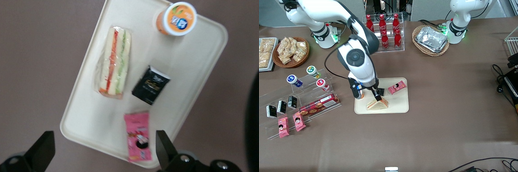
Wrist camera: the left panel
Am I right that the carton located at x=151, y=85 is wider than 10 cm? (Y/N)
N

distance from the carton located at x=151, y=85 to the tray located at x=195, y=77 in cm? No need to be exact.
11

